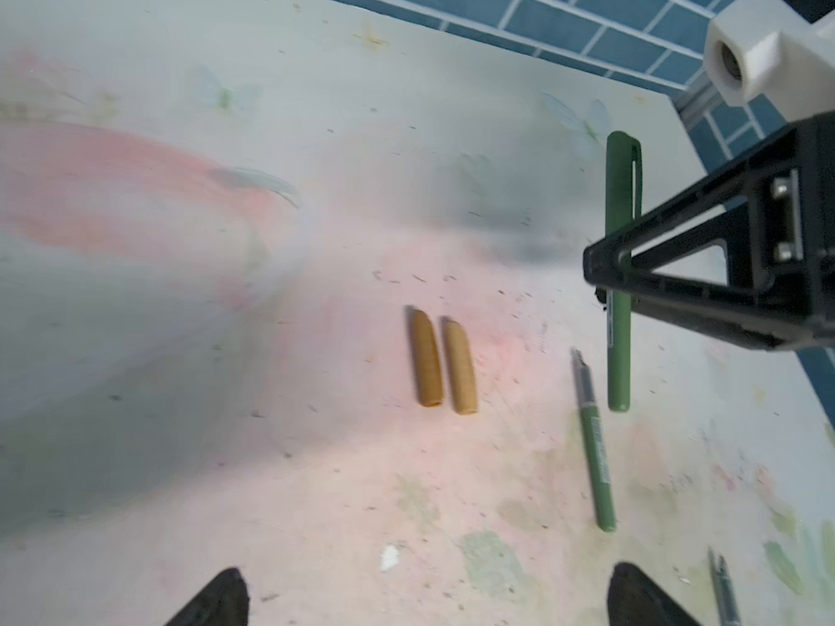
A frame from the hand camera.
Q1. Listing the amber cap at <427, 359> and the loose green pen at <596, 452> by position from left to right, someone accidentally reversed the order. Which ended up last, the amber cap at <427, 359> or the loose green pen at <596, 452>?
A1. the amber cap

Q2. If this photo were rotated 90 degrees counterclockwise, would the loose green pen at <596, 452> be above or below the amber cap at <427, 359>?
A2. above

